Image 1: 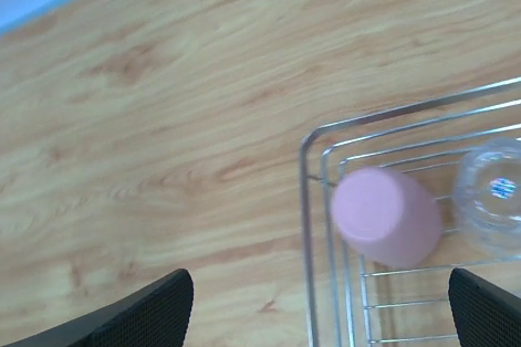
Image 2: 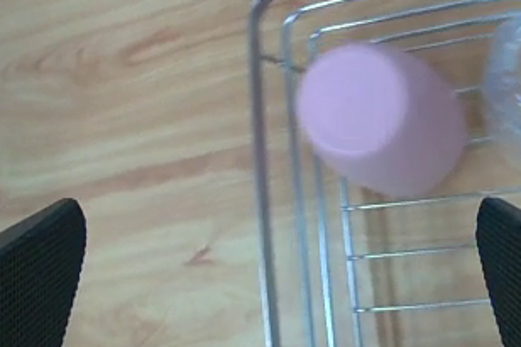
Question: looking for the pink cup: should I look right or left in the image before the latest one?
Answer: right

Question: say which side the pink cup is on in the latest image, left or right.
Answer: right

